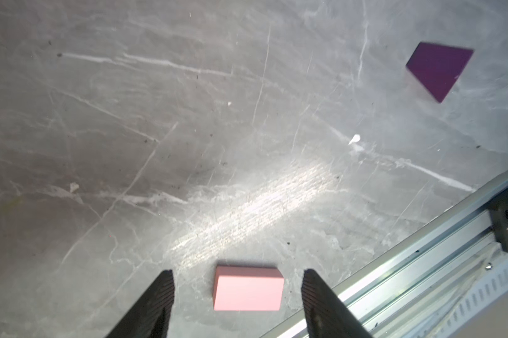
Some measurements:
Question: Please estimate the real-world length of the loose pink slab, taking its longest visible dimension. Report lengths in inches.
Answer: Around 2.5 inches long.

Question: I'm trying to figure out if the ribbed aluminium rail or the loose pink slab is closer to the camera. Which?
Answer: Looks like the loose pink slab.

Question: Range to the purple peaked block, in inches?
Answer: Depth: 7.7 inches.

